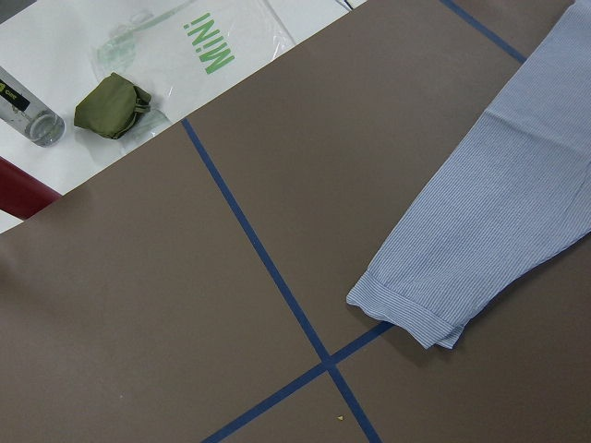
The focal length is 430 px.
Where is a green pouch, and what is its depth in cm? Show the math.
Position in the image: (109, 111)
Endpoints: (91, 129), (135, 86)
Apparent size = √((135 − 91)² + (129 − 86)²) = 62 px
Real size ≈ 10.7 cm
Distance = focal length × real size / apparent size = 430 × 10.7 / 62 = 74.2 cm
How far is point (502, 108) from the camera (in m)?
0.509
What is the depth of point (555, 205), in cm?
45.0
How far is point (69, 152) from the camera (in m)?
0.779
